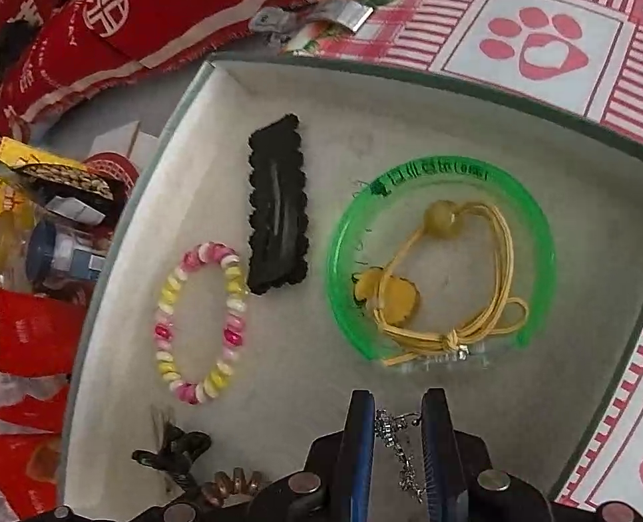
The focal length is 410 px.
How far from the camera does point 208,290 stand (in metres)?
0.18

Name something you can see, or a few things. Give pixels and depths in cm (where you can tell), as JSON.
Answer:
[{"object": "grey-rimmed white tray", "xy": [639, 220], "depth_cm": 9.8}, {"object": "pink-yellow spiral bracelet", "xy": [201, 323]}, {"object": "black hair clip", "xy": [277, 207], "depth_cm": 16.8}, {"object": "silver chain", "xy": [403, 453]}, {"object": "green bangle", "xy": [439, 263]}]

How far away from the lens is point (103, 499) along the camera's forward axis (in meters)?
0.21

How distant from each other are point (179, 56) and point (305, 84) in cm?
118.4

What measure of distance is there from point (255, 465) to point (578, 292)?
14.0 cm

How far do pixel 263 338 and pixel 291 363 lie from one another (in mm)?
17

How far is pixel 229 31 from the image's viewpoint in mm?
999

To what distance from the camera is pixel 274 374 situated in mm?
158

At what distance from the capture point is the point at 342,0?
19.3 cm

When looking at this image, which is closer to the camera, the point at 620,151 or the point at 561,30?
the point at 620,151

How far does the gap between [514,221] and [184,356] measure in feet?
0.51

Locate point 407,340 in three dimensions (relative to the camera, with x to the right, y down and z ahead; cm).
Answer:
(2.5, 2.3, 11.6)

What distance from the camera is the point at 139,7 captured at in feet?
2.98

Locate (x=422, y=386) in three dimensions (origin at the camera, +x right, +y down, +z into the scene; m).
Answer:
(0.033, 0.041, 0.128)

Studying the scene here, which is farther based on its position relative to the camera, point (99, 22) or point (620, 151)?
point (99, 22)

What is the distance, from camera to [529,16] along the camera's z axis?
0.466 ft

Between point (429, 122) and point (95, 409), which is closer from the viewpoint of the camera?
point (429, 122)

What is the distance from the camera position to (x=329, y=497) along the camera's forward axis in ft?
0.24
